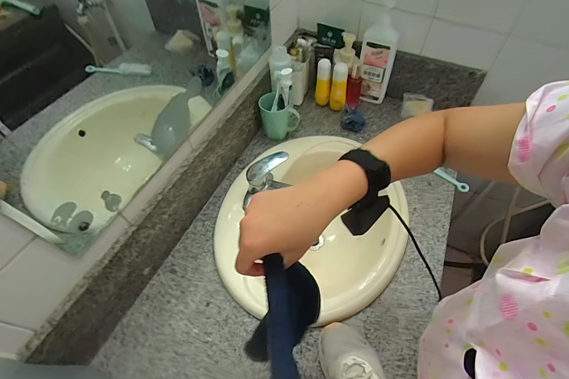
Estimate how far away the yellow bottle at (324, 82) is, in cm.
92.8
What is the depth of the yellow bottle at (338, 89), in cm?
91.0
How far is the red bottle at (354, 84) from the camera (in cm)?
92.0
